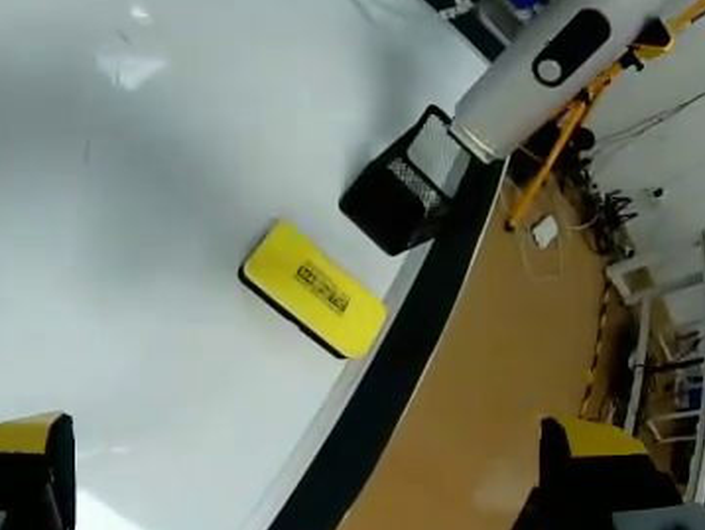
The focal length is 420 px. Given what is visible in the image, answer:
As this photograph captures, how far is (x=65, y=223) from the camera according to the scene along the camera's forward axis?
23.6 centimetres

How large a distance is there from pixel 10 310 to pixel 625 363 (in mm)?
2667

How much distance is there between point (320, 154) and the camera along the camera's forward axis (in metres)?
0.363

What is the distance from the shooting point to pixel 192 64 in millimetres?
321

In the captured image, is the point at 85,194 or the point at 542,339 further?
the point at 542,339

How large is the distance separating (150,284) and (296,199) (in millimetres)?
138

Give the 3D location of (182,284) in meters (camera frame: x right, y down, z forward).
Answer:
(-0.117, 0.015, 0.271)

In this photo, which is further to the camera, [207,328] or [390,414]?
[390,414]

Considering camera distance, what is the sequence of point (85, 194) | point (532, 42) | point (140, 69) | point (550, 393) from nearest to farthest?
point (532, 42), point (85, 194), point (140, 69), point (550, 393)

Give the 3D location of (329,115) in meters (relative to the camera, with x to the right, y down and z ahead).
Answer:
(-0.020, -0.144, 0.382)

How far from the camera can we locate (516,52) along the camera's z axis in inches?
8.17

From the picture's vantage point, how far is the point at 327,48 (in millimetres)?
411

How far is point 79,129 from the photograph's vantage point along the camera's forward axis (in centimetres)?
25.5

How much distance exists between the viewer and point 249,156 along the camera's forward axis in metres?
0.326

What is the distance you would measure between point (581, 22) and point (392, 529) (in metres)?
1.360

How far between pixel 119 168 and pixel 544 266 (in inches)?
76.12

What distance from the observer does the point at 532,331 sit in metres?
1.684

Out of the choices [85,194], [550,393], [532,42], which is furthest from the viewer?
[550,393]

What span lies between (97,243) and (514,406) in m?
1.630

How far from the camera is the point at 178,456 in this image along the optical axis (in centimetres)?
23.8

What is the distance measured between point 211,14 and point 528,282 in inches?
67.86

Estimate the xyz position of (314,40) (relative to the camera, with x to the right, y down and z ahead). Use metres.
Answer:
(-0.037, -0.244, 0.404)

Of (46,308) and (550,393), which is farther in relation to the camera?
(550,393)
